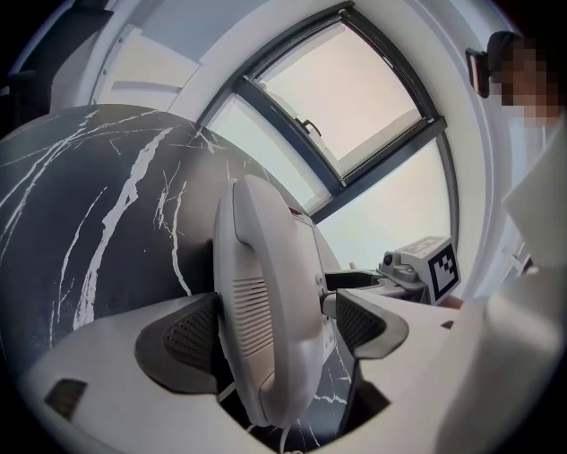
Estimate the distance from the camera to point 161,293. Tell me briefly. 8.0 centimeters.
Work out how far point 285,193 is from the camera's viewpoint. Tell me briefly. Looks like 46.9 centimeters.
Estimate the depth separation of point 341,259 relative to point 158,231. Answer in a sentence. I'd say 102.0 centimeters.
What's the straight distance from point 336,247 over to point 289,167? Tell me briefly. About 71.6 centimeters.
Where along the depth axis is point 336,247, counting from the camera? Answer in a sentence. I'd estimate 106.0 centimeters.
